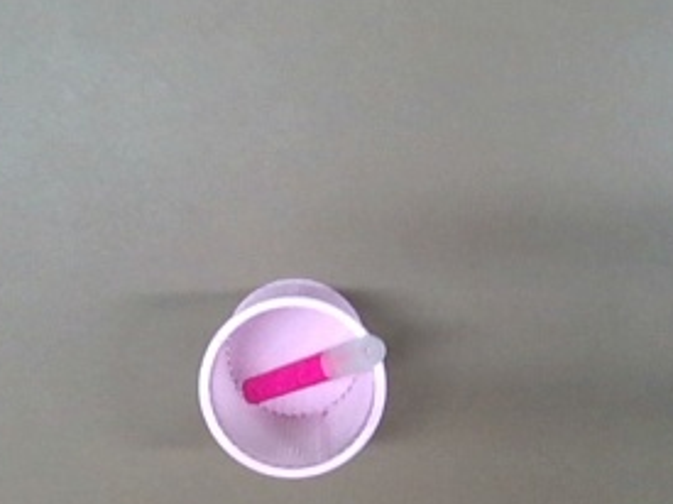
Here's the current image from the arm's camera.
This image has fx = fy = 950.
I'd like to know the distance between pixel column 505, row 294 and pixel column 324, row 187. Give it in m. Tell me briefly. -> Somewhere around 0.121 m.
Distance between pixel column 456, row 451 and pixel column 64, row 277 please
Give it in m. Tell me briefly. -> roughly 0.249 m
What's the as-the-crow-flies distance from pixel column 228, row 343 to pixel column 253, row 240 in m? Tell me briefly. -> Around 0.060 m.
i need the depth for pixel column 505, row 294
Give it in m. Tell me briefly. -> 0.550 m or so.
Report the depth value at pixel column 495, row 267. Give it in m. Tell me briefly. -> Roughly 0.548 m.
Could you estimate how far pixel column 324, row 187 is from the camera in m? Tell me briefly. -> Its depth is about 0.541 m.
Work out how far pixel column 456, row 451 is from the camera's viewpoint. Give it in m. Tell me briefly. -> About 0.557 m from the camera.
